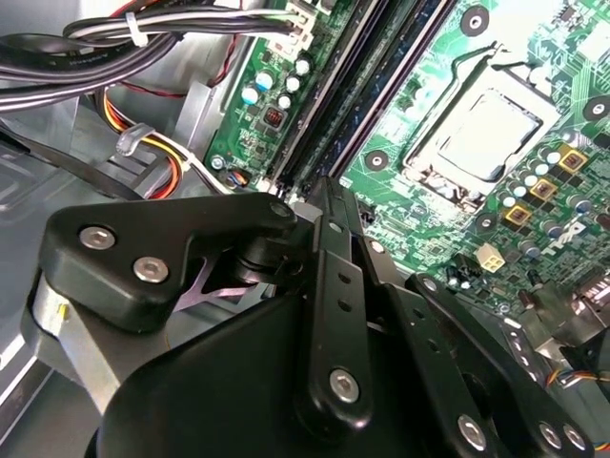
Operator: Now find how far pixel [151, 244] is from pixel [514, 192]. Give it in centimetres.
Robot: Straight line: 18.7 centimetres.
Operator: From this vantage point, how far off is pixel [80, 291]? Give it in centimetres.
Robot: Close to 6.9 centimetres.
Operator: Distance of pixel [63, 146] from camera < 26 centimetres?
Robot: yes
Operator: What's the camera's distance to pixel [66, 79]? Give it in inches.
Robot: That's 4.9 inches.
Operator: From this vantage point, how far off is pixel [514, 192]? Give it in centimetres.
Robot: It's 19.8 centimetres away.
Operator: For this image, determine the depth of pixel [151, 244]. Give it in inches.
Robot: Roughly 3.1 inches from the viewpoint.
